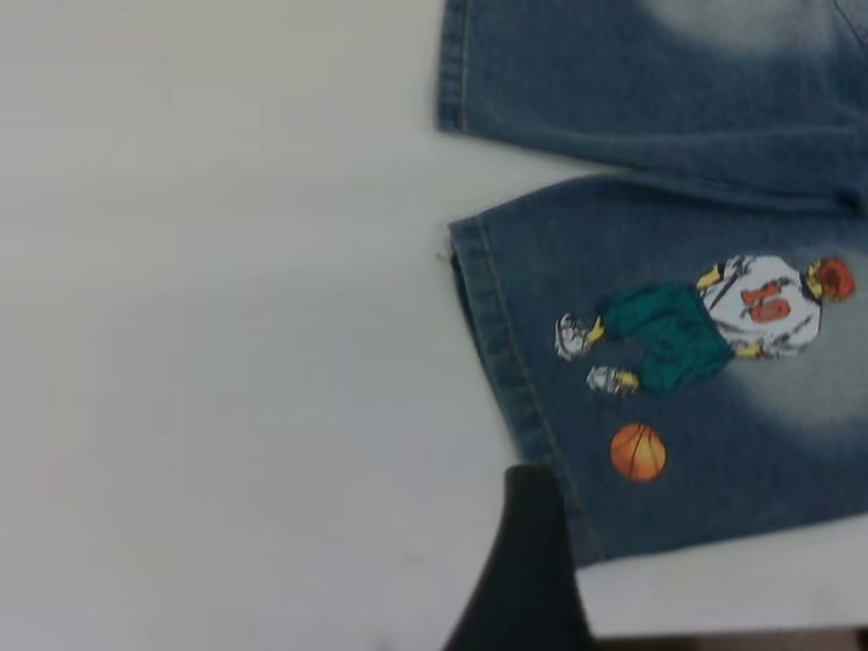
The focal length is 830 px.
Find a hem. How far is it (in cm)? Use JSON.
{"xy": [480, 290], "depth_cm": 43.3}
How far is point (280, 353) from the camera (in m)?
0.41
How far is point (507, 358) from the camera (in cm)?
41.9
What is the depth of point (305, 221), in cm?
45.0
